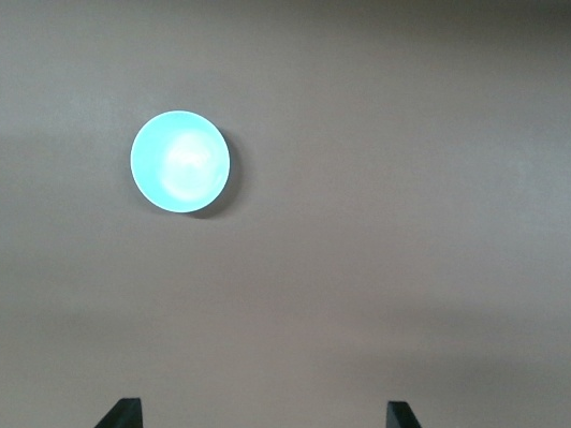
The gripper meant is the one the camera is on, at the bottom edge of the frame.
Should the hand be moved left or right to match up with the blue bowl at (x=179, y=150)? To center on the blue bowl at (x=179, y=150), the arm must translate left.
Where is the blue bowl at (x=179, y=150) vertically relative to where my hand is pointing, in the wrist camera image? In the wrist camera image, the vertical offset of the blue bowl at (x=179, y=150) from the gripper's pointing line is 6.1 in up.
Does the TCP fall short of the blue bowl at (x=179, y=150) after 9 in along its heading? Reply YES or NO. YES.
